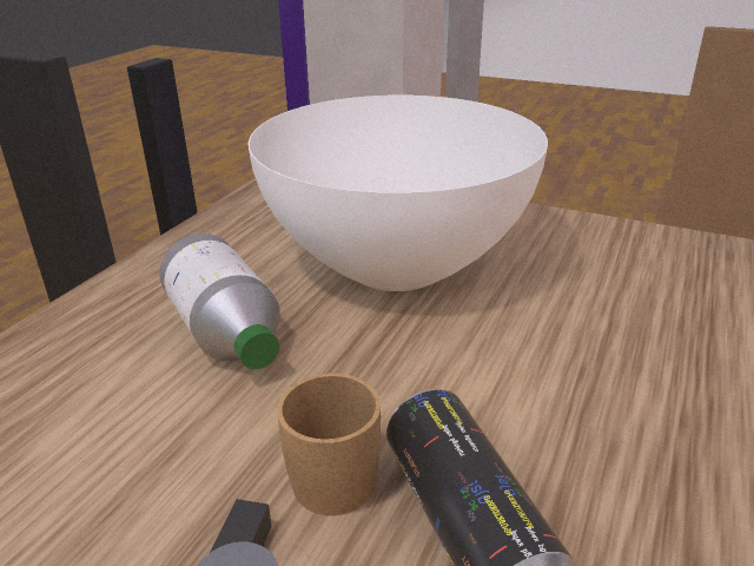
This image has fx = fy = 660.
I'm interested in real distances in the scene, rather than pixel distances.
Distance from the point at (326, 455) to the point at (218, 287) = 182 mm
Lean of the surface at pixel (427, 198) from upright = 3°
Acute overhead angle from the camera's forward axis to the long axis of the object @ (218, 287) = 30°
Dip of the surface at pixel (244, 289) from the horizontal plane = 37°
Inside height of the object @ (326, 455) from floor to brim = 60 mm
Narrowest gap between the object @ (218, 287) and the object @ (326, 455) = 78 mm
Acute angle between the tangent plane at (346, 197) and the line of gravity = 4°
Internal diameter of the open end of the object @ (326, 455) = 54 mm
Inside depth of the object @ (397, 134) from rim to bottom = 128 mm
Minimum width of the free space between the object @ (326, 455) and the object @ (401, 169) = 128 mm
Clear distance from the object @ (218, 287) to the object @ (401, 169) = 44 mm
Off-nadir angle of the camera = 59°
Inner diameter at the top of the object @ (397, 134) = 255 mm
